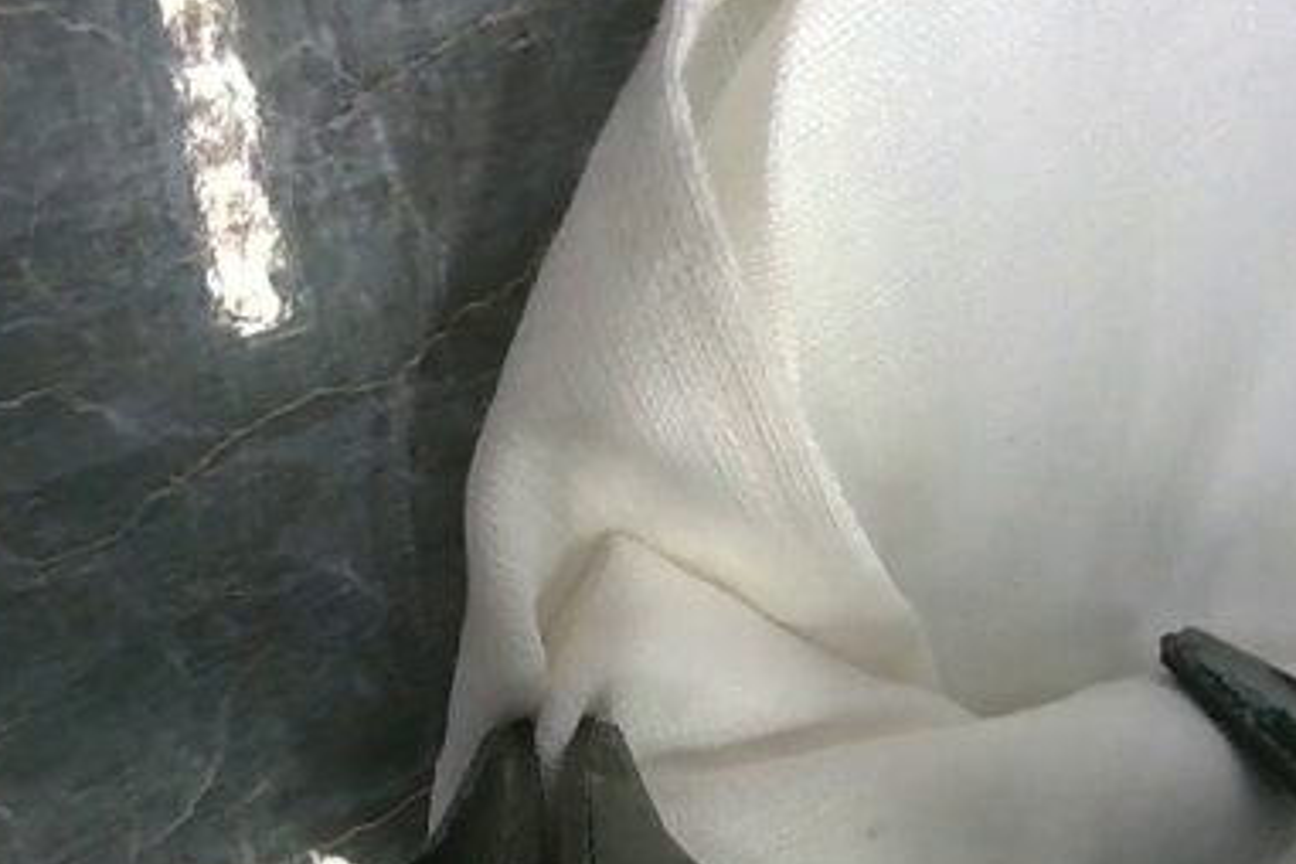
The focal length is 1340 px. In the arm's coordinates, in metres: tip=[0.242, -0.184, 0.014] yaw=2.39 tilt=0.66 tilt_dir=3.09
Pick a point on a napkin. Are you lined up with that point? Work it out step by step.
Napkin: pixel (1097, 277)
Going straight down, the gripper lands at: (523, 723)
Offset right in the picture ~ 0.085 m
Offset up in the picture ~ 0.041 m
Picture right, in the arm's axes = (cos(yaw), sin(yaw)) = (cos(2.39), sin(2.39)) = (-0.731, 0.683)
Picture up, in the arm's axes = (-sin(yaw), cos(yaw)) = (-0.683, -0.731)
Move = offset right * picture right + offset up * picture up = 0.085 * (-0.731, 0.683) + 0.041 * (-0.683, -0.731) = (-0.090, 0.028) m
New position = tip + move = (0.242, -0.184) + (-0.090, 0.028) = (0.152, -0.156) m
Length of the move = sqrt((-0.090)**2 + 0.028**2) = 0.094 m
Lined up (within 0.02 m)? 0.094 >= 0.02, so no
